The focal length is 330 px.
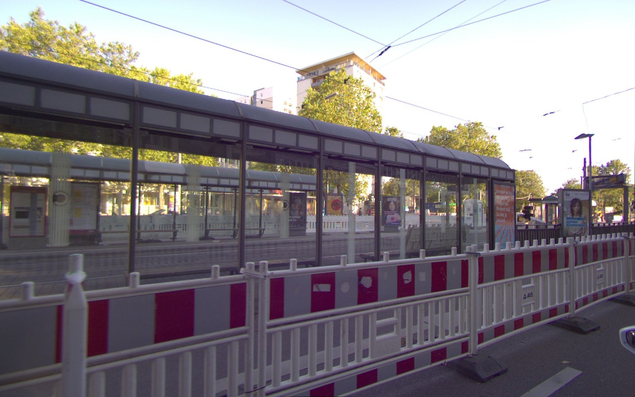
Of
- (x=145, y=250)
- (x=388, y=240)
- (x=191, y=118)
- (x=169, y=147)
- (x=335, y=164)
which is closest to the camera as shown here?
(x=191, y=118)

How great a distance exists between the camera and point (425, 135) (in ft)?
230

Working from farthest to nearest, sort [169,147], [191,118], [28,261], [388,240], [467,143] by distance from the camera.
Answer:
1. [467,143]
2. [388,240]
3. [28,261]
4. [169,147]
5. [191,118]

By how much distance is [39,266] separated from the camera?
314 inches

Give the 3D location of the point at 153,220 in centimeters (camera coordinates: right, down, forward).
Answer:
(-675, 75, 1324)

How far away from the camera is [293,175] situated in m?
15.3

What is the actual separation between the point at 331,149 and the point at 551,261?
3.53 metres

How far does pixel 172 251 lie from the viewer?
10.7 m

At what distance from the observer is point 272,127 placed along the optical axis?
5052 mm

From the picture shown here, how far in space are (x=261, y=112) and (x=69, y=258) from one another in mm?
7735

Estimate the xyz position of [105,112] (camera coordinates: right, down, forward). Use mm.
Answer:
(-2456, -978, 3740)

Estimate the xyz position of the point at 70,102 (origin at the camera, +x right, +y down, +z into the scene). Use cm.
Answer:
(-275, -104, 358)

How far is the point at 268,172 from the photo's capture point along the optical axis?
14.7 meters

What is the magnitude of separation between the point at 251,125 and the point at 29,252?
9.03 meters

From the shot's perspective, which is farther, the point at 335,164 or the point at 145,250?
the point at 145,250

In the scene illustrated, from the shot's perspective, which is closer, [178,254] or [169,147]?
[169,147]

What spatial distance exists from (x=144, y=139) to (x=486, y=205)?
8.17 meters

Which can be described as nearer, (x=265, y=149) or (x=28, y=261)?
(x=265, y=149)

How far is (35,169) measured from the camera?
985 cm

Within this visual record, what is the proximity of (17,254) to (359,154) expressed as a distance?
10080mm

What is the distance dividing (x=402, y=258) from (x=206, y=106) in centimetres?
456

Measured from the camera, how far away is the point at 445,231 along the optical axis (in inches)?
324

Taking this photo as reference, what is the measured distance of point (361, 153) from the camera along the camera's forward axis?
6093 mm
